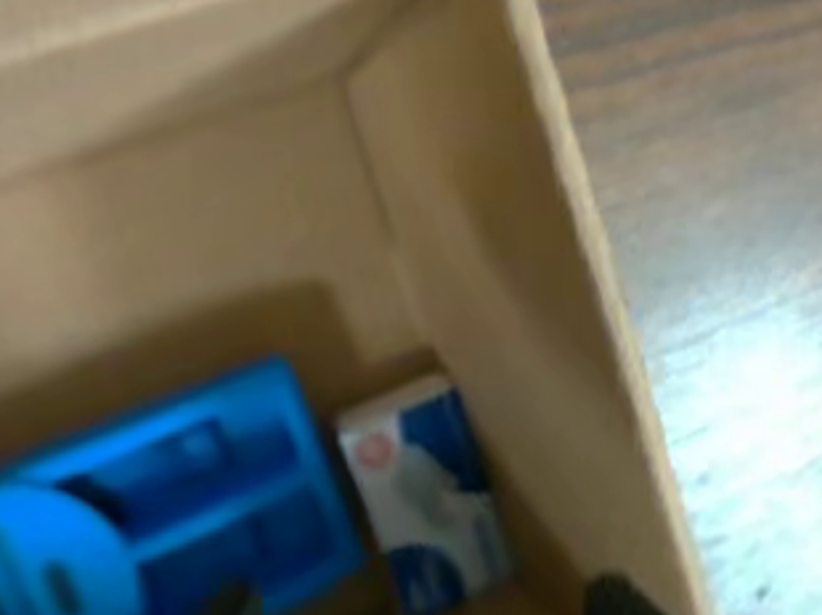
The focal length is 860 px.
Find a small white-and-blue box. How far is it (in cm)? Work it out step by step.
Location: (407, 433)
Opposite edges: (389, 393), (466, 597)
Size in pixels = √((466 - 389)² + (597 - 393)²) = 218 px
Physical size ≈ 5.4 cm
Distance from the camera = focal length × physical size / size in pixels = 860 × 5.4 / 218 = 21.3 cm
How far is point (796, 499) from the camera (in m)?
0.258
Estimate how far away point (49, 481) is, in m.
0.173
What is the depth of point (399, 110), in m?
0.172
